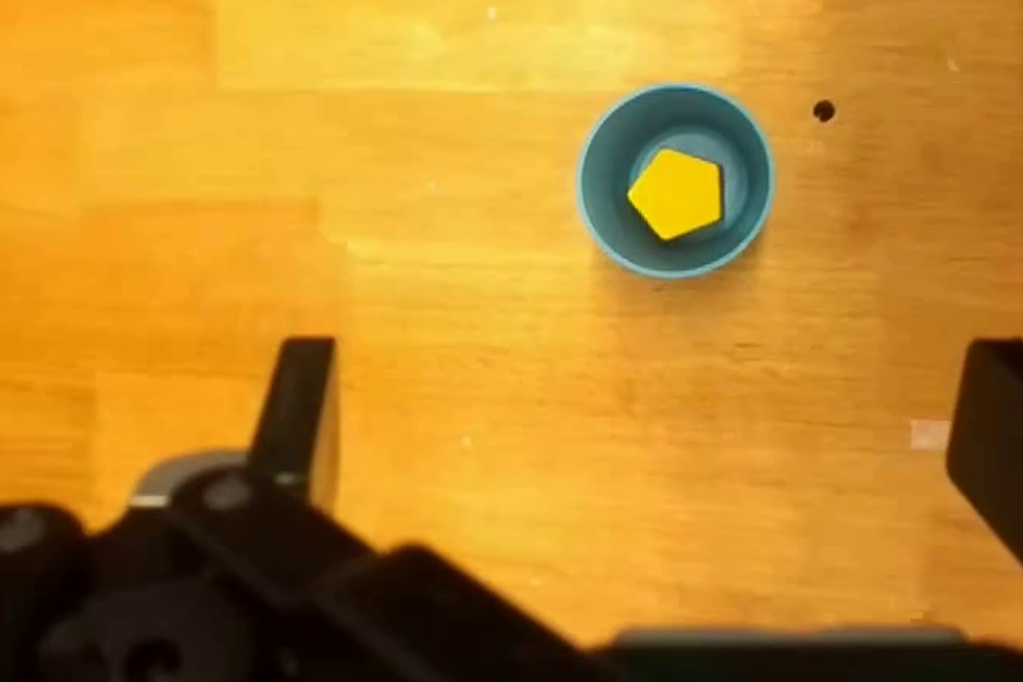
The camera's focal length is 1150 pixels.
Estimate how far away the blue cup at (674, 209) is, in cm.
49.7
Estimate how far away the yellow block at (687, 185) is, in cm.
48.4
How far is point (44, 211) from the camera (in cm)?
63.5
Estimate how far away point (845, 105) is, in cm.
51.6
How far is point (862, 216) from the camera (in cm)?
51.7
